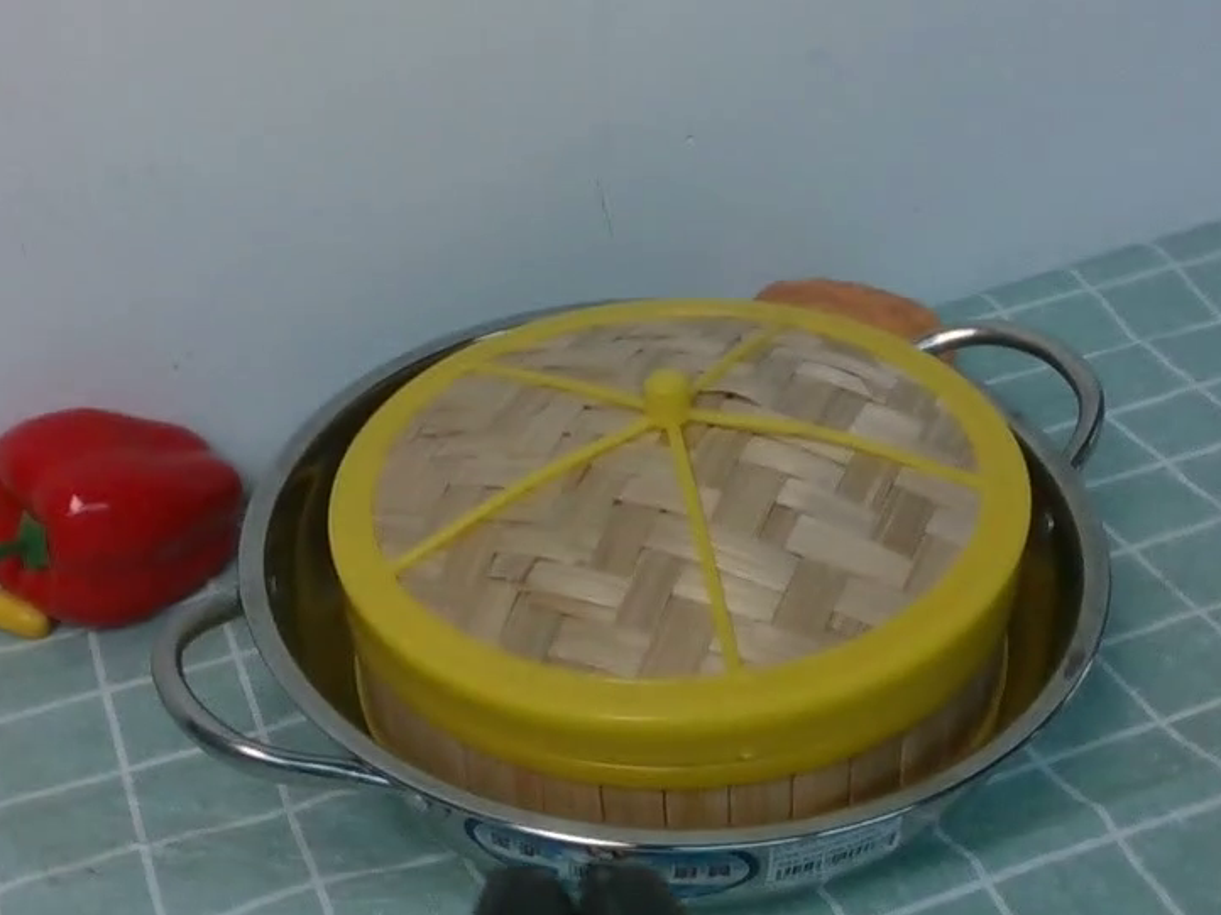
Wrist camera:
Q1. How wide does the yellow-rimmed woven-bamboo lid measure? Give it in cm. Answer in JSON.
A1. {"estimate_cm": 20.2}

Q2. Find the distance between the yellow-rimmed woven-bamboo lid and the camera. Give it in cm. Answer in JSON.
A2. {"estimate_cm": 44.1}

